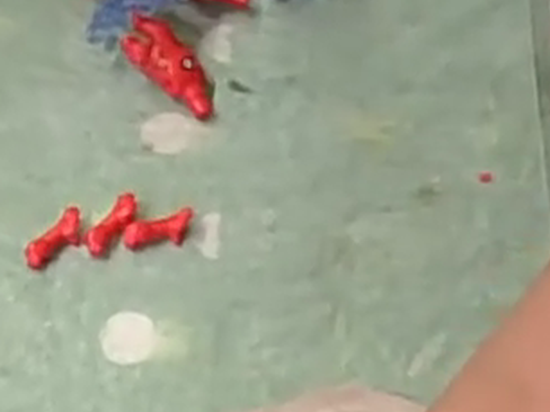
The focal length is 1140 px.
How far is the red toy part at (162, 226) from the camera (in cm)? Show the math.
Endpoints: (122, 240), (192, 223)
Actual span: about 2.3 cm
Apparent span = sqrt((192 - 122)^2 + (240 - 223)^2) = 72 px
Depth = focal length * actual span / apparent span = 1140 * 2.3 / 72 = 36.4 cm
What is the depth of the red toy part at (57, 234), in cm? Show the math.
Endpoints: (27, 266), (81, 216)
Actual span: about 2.4 cm
Apparent span = sqrt((81 - 27)^2 + (266 - 216)^2) = 74 px
Depth = focal length * actual span / apparent span = 1140 * 2.4 / 74 = 37.0 cm
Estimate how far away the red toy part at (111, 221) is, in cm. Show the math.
Endpoints: (135, 195), (89, 253)
Actual span: about 2.4 cm
Apparent span = sqrt((135 - 89)^2 + (253 - 195)^2) = 74 px
Depth = focal length * actual span / apparent span = 1140 * 2.4 / 74 = 37.0 cm
